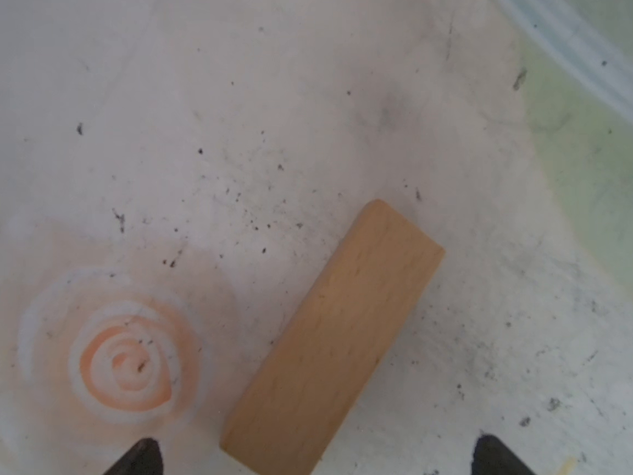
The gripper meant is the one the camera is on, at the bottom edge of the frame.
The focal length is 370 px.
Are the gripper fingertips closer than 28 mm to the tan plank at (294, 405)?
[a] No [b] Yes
b

